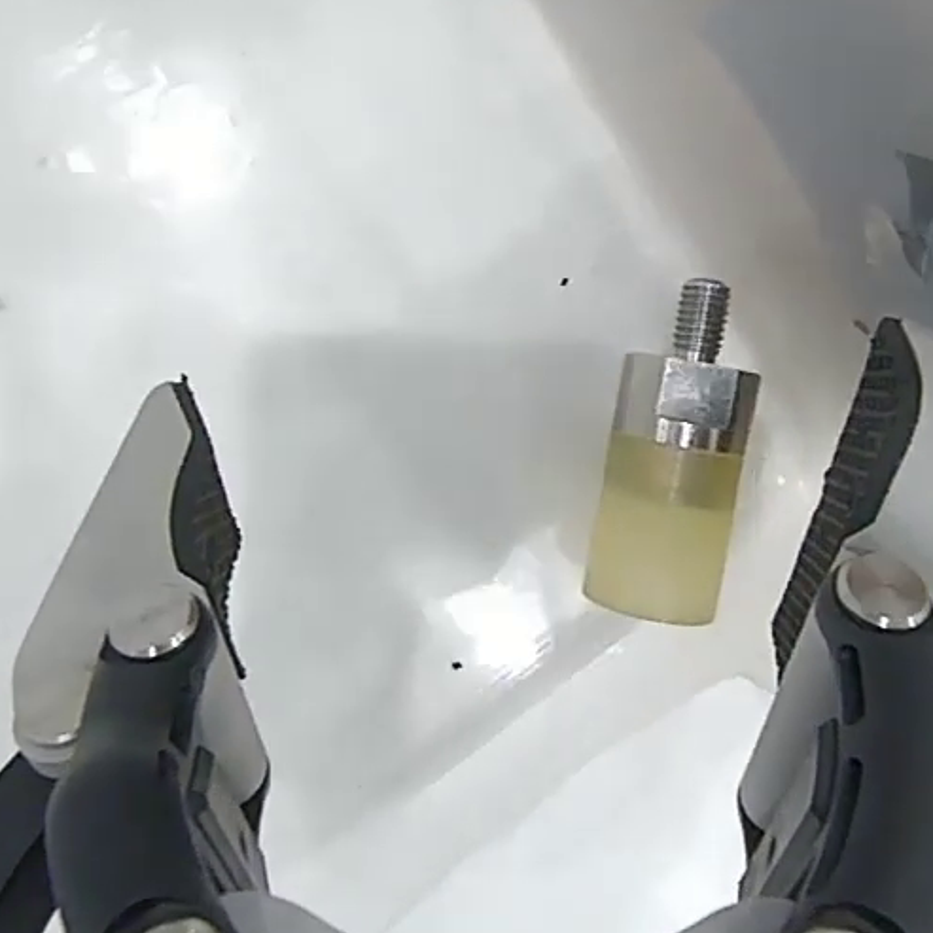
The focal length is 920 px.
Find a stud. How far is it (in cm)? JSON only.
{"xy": [672, 500], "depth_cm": 15.7}
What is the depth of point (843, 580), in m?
0.08
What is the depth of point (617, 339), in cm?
17.2
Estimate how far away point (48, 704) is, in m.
0.08
